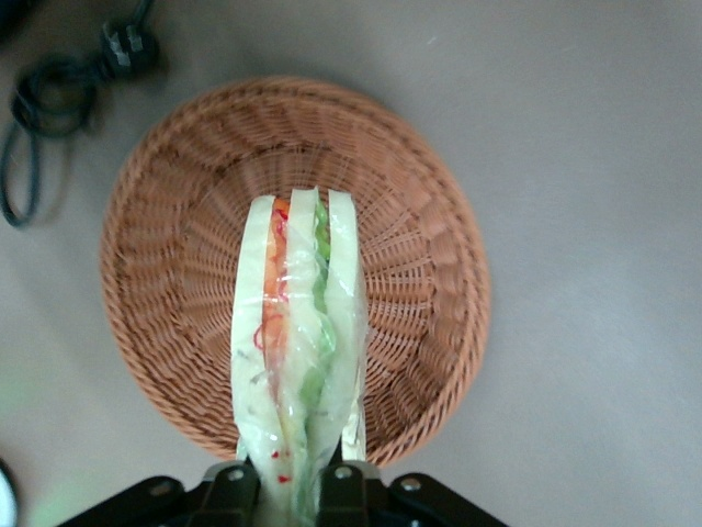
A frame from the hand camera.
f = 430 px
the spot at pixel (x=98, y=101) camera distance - 34.9 cm.
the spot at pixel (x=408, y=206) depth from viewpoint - 30.9 cm.
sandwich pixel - (x=296, y=340)
